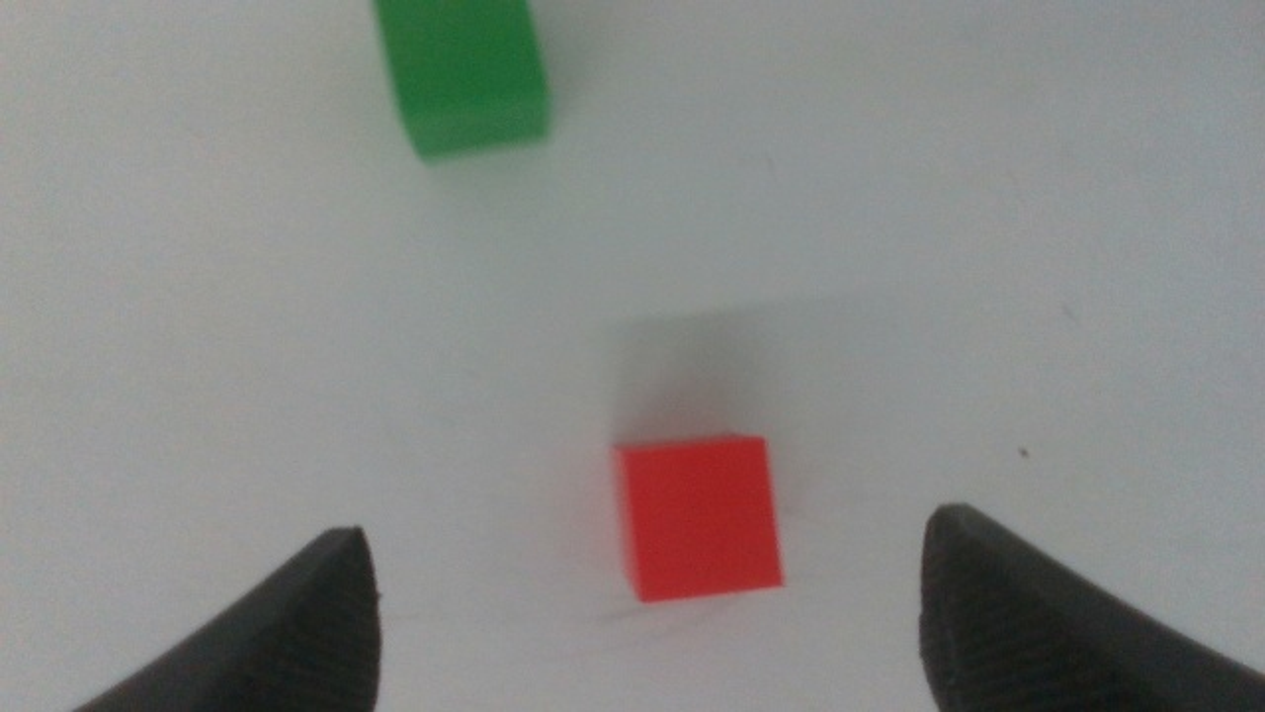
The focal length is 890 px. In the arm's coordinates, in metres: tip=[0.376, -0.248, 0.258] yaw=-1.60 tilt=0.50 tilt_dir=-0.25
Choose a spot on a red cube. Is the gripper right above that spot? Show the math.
Red cube: at (696, 487)
Where the gripper would land: (588, 498)
Gap right in the image: about 0.028 m
Gap up in the image: about 0.005 m
Image right, in the arm's axes = (cos(yaw), sin(yaw)) = (cos(-1.60), sin(-1.60)) = (-0.029, -1.000)
Image up, in the arm's axes = (-sin(yaw), cos(yaw)) = (1.000, -0.029)
Move = gap right * image right + gap up * image up = 0.028 * (-0.029, -1.000) + 0.005 * (1.000, -0.029) = (0.004, -0.028) m
Target = tip + move = (0.376, -0.248) + (0.004, -0.028) = (0.380, -0.276) m
Length of the move = sqrt(0.004^2 + (-0.028)^2) = 0.028 m
Lined up (within 0.02 m)? 0.028 >= 0.02, so no
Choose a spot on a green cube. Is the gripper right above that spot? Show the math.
Green cube: at (463, 56)
Where the gripper would land: (588, 498)
Gap right in the image: about -0.037 m
Gap up in the image: about 0.145 m
Image right, in the arm's axes = (cos(yaw), sin(yaw)) = (cos(-1.60), sin(-1.60)) = (-0.029, -1.000)
Image up, in the arm's axes = (-sin(yaw), cos(yaw)) = (1.000, -0.029)
Move = gap right * image right + gap up * image up = -0.037 * (-0.029, -1.000) + 0.145 * (1.000, -0.029) = (0.146, 0.033) m
Target = tip + move = (0.376, -0.248) + (0.146, 0.033) = (0.522, -0.215) m
Length of the move = sqrt(0.146^2 + 0.033^2) = 0.150 m
Lined up (within 0.02 m)? 0.150 >= 0.02, so no
